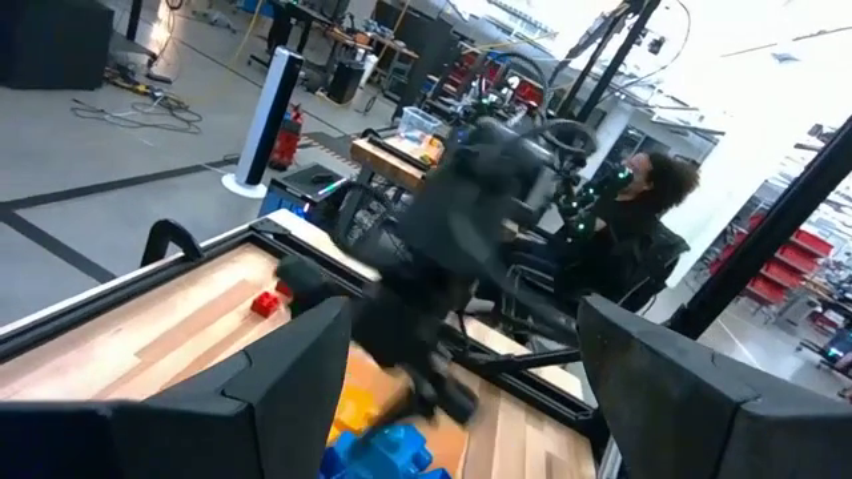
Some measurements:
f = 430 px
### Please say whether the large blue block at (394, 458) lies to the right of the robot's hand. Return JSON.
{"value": false}

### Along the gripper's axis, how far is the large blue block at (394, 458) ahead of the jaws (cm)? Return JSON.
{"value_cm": 25.9}

